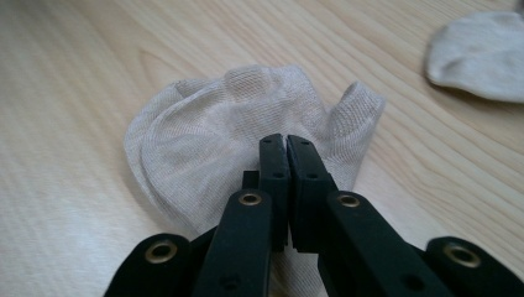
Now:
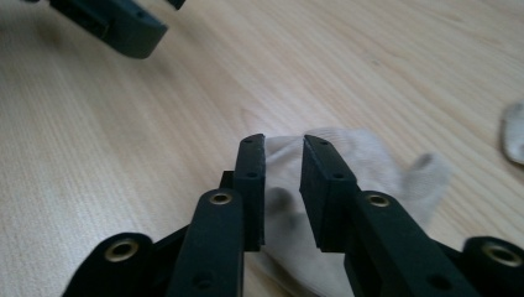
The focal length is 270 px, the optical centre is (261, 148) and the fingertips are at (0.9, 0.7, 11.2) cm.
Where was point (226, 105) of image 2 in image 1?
[123, 48]
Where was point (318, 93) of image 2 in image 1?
[230, 29]
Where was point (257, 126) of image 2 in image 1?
[158, 68]
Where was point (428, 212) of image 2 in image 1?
[353, 150]
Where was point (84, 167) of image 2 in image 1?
out of view
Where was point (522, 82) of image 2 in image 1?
[452, 6]
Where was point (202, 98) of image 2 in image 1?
[95, 42]
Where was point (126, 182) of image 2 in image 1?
out of view
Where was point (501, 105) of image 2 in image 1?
[429, 31]
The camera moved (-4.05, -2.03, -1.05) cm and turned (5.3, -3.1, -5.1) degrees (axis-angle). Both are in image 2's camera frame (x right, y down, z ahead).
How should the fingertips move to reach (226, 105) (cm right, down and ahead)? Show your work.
Match in image 1: (123, 48)
Lens distortion: small
With the camera's turn undone = (123, 48) rotated by (-5.3, 3.1, 5.1) degrees = (153, 67)
Parallax in x = 153 − 226 = -73 px
Pixels from centre = 153 − 261 = -108 px
Depth = (focal length × move right − pixels from centre × move ahead) / parallax = (270 × (-4.05) − (-108) × (-1.05)) / (-73) = (-1093.5 − 113.4) / (-73) = -1206.9 / (-73) = 16.5 cm
Right of the camera = (x − centre x) × depth / focal length = (226 − 261) × 16.5 / 270 = -2.1 cm
Down from the camera = (y − centre y) × depth / focal length = (105 − 148) × 16.5 / 270 = -2.6 cm
Offset = (right, down, depth) − fingertips = (-2.1, -2.6, 16.5) − (0.9, 0.7, 11.2) = (-3.0, -3.3, 5.3) cm
Is that point where the fingertips would close? no
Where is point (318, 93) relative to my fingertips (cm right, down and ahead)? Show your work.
Match in image 1: (230, 29)
Lens distortion: small
With the camera's turn undone = (230, 29) rotated by (-5.3, 3.1, 5.1) degrees = (255, 57)
Parallax in x = 255 − 318 = -63 px
Pixels from centre = 255 − 261 = -6 px
Depth = (focal length × move right − pixels from centre × move ahead) / parallax = (270 × (-4.05) − (-6) × (-1.05)) / (-63) = (-1093.5 − 6.3) / (-63) = -1099.8 / (-63) = 17.5 cm
Right of the camera = (x − centre x) × depth / focal length = (318 − 261) × 17.5 / 270 = 3.7 cm
Down from the camera = (y − centre y) × depth / focal length = (93 − 148) × 17.5 / 270 = -3.6 cm
Offset = (right, down, depth) − fingertips = (3.7, -3.6, 17.5) − (0.9, 0.7, 11.2) = (2.8, -4.3, 6.3) cm
Is that point where the fingertips would close? no
